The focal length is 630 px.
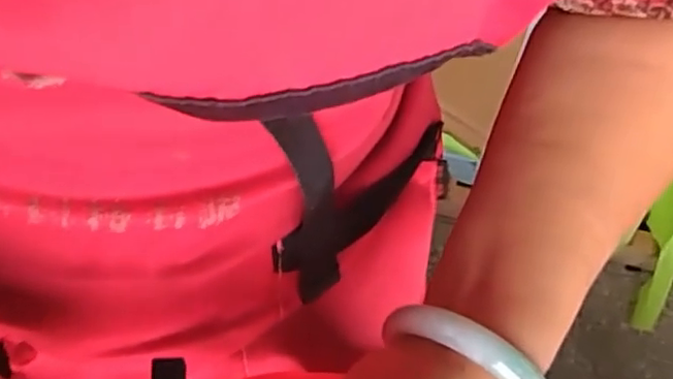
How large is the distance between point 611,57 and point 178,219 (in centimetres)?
19.3

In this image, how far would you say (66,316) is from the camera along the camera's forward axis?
0.868 feet

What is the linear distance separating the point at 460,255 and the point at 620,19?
119 millimetres

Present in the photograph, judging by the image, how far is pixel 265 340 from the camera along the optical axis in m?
0.315

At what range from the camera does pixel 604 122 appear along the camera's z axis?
279 millimetres

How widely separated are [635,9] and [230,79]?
196 millimetres

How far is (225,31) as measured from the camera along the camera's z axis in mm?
157

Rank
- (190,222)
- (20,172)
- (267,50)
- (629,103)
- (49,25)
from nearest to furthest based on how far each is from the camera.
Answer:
(49,25) < (267,50) < (20,172) < (190,222) < (629,103)

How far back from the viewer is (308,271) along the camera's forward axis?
30.2 centimetres

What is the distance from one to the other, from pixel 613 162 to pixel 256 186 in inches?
5.60

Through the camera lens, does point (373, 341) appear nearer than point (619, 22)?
No

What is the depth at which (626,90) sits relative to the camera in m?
0.283

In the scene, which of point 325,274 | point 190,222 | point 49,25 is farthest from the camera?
point 325,274

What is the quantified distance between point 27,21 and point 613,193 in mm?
223

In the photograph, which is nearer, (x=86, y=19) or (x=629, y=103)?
(x=86, y=19)

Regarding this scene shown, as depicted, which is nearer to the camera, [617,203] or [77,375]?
[617,203]

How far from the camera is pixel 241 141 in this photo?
24.1cm

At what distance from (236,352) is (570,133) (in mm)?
183

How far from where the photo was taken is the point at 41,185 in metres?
0.223

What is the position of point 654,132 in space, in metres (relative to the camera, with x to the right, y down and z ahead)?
(0.126, -0.021, 0.280)

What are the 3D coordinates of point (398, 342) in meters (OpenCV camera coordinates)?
(0.024, 0.060, 0.248)

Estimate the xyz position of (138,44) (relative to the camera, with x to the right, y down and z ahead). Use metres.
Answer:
(-0.047, -0.034, 0.148)

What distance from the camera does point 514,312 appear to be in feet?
0.794
